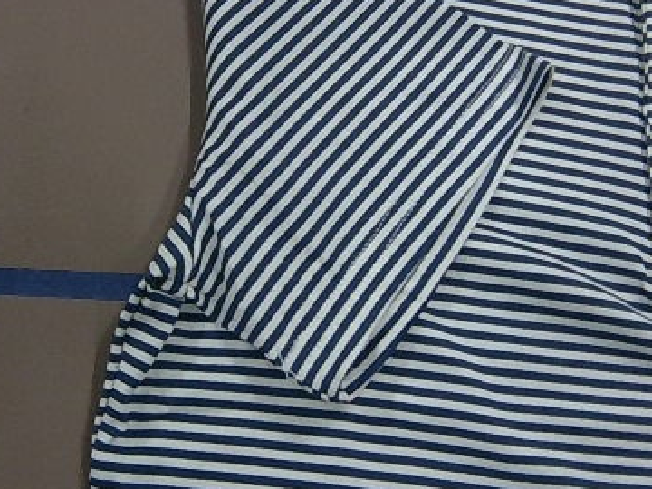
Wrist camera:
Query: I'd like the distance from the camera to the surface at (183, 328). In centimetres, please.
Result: 30.5 cm.
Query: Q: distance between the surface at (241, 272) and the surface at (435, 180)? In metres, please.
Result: 0.084 m.
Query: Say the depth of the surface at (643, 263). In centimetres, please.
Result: 34.1 cm.
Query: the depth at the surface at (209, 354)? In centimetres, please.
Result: 30.4 cm.
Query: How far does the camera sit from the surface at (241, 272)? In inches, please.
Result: 12.1 in.
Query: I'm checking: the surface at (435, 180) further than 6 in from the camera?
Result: Yes.
